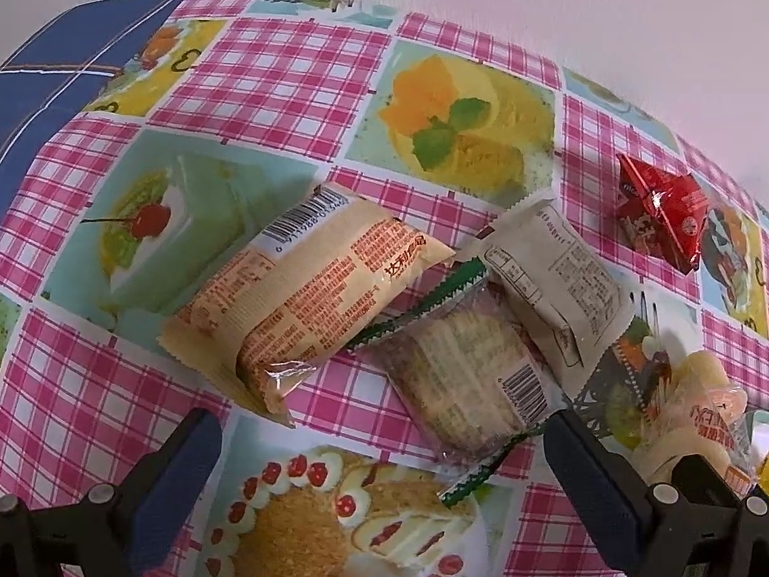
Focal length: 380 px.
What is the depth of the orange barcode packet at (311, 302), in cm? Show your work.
True size ~ 4.9 cm
Endpoints: (250, 242), (349, 339)
Apparent size = sqrt((349 - 250)**2 + (339 - 242)**2) = 139 px
Depth = focal length * true size / apparent size = 380 * 4.9 / 139 = 13.4 cm
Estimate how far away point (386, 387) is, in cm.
14.9
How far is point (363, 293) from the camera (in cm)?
13.1
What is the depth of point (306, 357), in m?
0.120
